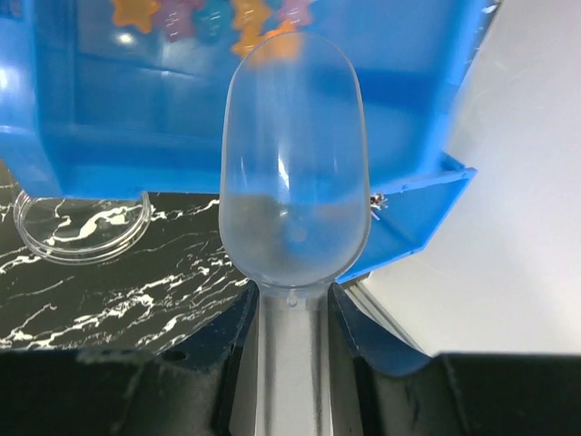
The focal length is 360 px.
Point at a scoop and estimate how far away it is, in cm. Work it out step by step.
Pixel: (295, 215)
Opposite edges: (221, 234), (367, 234)
Size in pixels = 367 - 221 = 146 px
Physical size ~ 5.1 cm
Distance from the camera = focal length * physical size / size in pixels = 360 * 5.1 / 146 = 12.6 cm
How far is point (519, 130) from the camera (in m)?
0.490
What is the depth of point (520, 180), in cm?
50.8
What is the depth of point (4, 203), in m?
0.269
